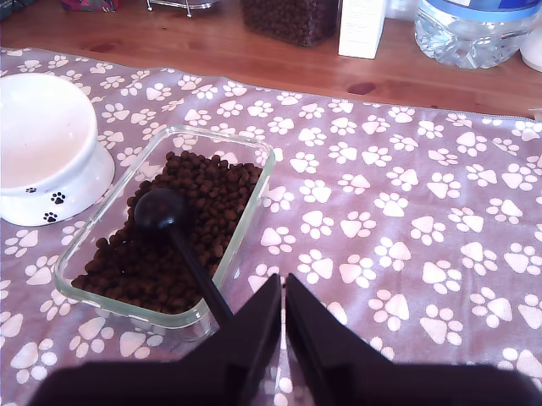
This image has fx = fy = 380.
far object the spot at pixel 367,288 vs the spot at pixel 432,213: The spot at pixel 432,213.
the spoon at 162,212 distance from lens: 12.0 inches.
range to the dish at 255,204: 12.2 inches.
deeper of the spot at pixel 178,202 and the spot at pixel 27,28: The spot at pixel 27,28.
